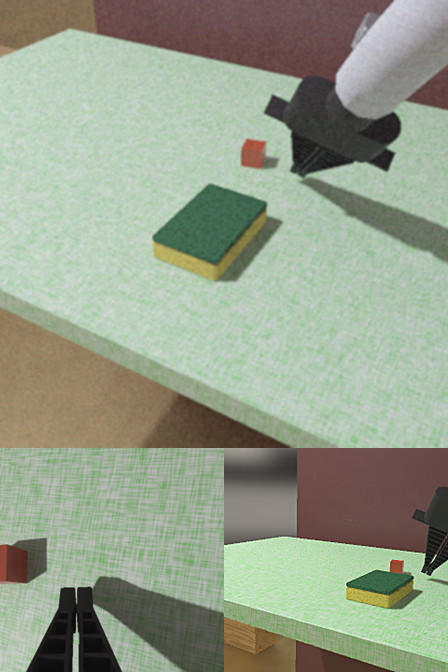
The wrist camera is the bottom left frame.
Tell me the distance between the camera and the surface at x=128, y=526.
About 16.4 cm.
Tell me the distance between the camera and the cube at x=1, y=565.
About 15.5 cm.
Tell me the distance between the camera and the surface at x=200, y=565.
About 15.0 cm.
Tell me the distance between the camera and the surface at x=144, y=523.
About 16.2 cm.
